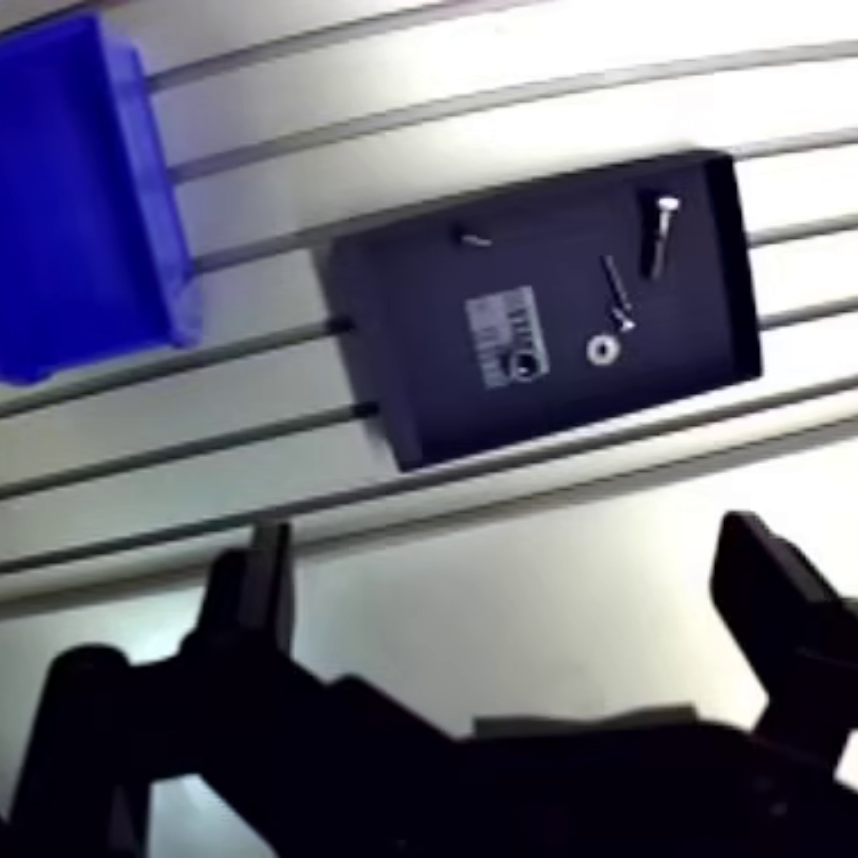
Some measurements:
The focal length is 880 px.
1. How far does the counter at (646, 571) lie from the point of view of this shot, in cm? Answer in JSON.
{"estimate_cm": 51}
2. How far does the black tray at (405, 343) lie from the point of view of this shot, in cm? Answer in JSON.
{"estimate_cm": 46}
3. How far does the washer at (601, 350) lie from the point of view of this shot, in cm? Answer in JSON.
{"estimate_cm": 46}
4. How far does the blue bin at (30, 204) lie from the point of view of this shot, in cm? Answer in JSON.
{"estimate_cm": 43}
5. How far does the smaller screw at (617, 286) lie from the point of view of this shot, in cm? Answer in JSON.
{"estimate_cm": 44}
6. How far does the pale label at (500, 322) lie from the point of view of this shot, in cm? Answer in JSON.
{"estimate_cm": 46}
